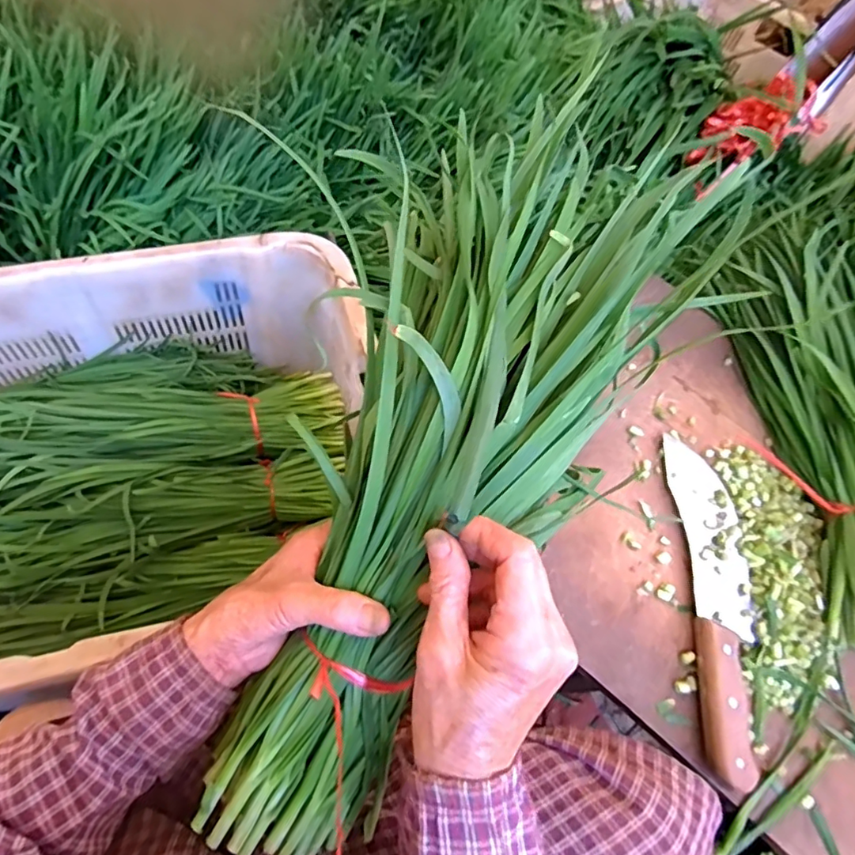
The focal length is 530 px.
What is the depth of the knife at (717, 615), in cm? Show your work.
Edges: (690, 447), (742, 796)
Real size parallel to the image plane ~ 31.1 cm
Size in pixels = sqrt((742 - 690)**2 + (796 - 447)**2) = 353 px
Depth = focal length * real size / size in pixels = 530 * 31.1 / 353 = 46.7 cm
